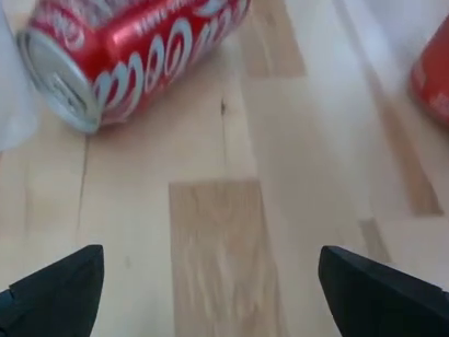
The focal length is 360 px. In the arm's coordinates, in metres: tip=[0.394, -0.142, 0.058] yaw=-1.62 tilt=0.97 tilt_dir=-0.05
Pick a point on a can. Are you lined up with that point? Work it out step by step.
Can: pixel (131, 60)
Where the gripper would land if lowered straight down: (201, 312)
Gap right in the image: about -0.032 m
Gap up in the image: about 0.095 m
Image right, in the arm's axes = (cos(yaw), sin(yaw)) = (cos(-1.62), sin(-1.62)) = (-0.049, -0.999)
Image up, in the arm's axes = (-sin(yaw), cos(yaw)) = (0.999, -0.049)
Move = gap right * image right + gap up * image up = -0.032 * (-0.049, -0.999) + 0.095 * (0.999, -0.049) = (0.096, 0.027) m
Goal = tip + move = (0.394, -0.142) + (0.096, 0.027) = (0.490, -0.115) m
Length of the move = sqrt(0.096^2 + 0.027^2) = 0.100 m
Lined up (within 0.02 m)? 0.100 >= 0.02, so no
